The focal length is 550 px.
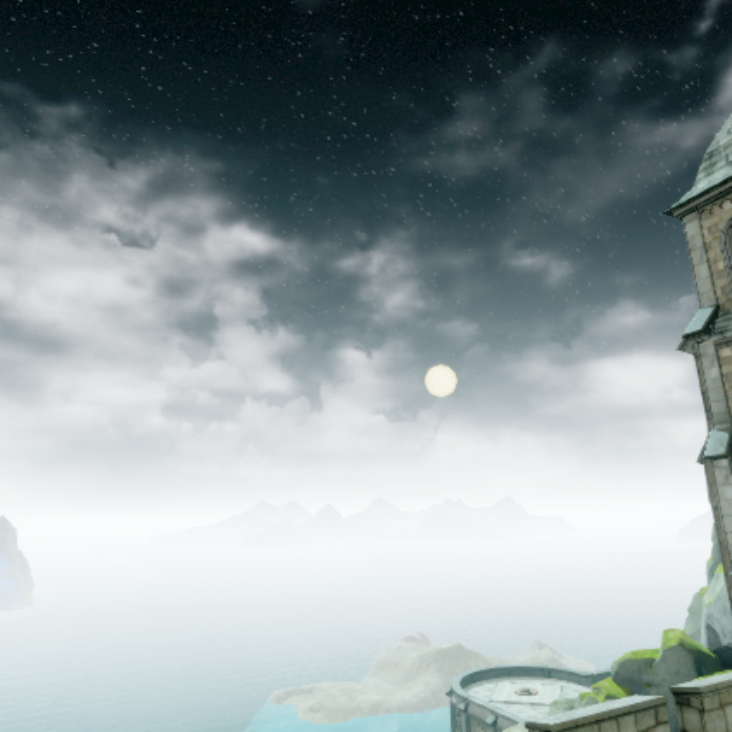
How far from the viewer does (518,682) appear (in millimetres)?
50652

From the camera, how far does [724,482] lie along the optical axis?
1954 centimetres

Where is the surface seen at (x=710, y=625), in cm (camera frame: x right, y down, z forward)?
(1666, 1232, 2603)

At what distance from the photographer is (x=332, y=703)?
79102 mm

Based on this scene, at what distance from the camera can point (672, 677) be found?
25.6 metres

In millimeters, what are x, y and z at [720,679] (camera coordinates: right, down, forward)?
(6384, 5536, 9730)

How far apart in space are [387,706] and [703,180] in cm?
7863

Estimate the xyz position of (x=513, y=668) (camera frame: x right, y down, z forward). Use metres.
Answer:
(14.33, 28.31, 53.22)

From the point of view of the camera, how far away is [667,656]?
25.9 metres

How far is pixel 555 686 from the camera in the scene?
161 feet

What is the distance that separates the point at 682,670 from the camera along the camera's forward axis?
83.4 ft

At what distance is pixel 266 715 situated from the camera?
3210 inches

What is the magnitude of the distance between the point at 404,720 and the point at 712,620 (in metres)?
62.2

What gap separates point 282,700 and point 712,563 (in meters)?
61.8

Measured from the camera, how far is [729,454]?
19309 mm
